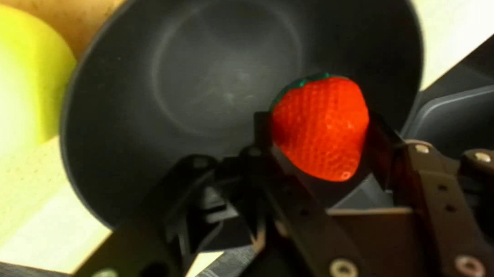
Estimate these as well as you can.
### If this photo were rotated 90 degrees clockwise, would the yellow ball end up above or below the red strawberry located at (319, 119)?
above

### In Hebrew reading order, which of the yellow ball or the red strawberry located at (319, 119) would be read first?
the red strawberry

